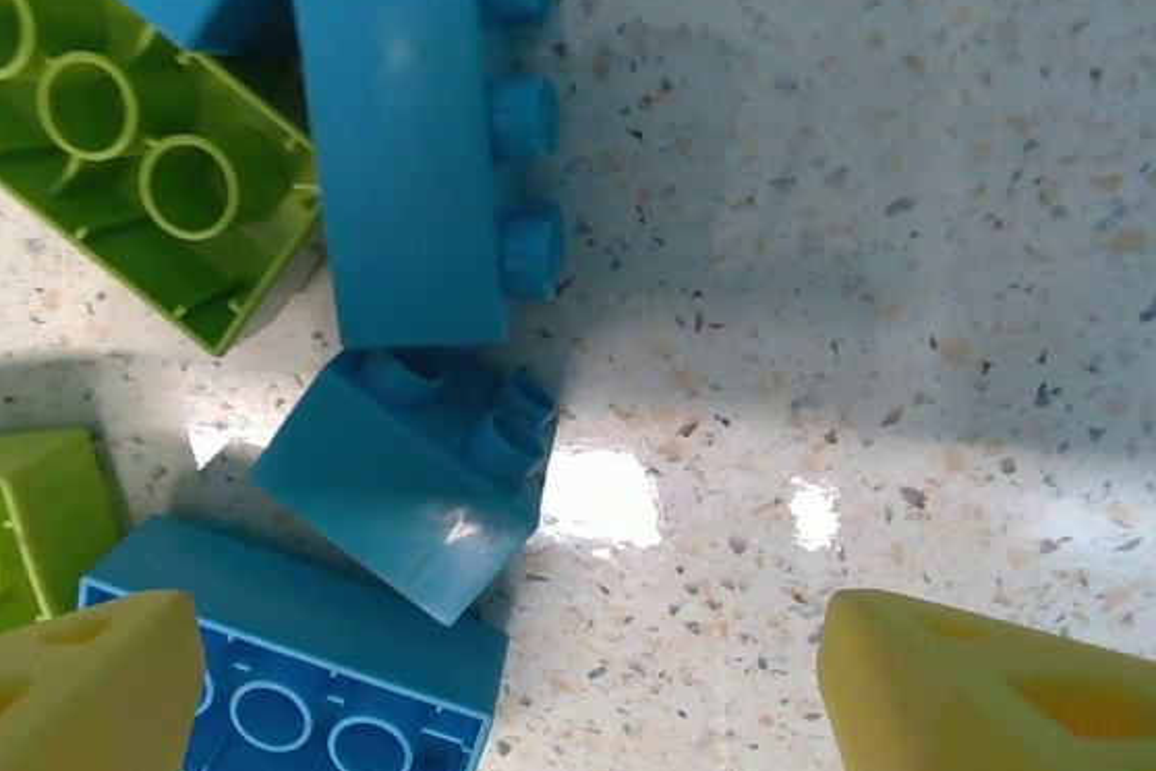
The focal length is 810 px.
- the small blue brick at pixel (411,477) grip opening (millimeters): 31
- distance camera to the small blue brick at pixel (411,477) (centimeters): 9.7
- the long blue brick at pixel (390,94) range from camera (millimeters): 85
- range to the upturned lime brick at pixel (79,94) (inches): 4.1
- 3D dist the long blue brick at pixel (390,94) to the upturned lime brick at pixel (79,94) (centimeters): 4.7
